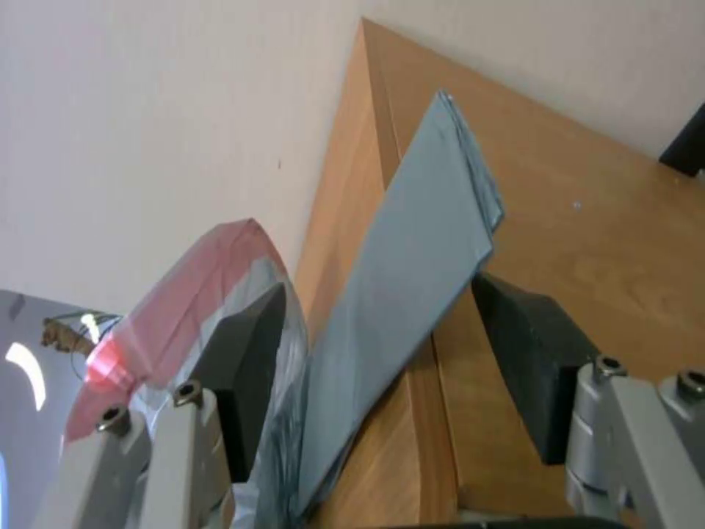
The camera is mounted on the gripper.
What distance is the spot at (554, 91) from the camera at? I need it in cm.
39.6 centimetres
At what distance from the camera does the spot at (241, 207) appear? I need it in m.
0.446 metres
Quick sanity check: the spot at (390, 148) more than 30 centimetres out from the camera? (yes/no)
no
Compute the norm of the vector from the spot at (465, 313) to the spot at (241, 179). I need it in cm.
34.5 centimetres
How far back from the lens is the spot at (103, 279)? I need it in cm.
49.5 centimetres
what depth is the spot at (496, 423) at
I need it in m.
0.120 metres
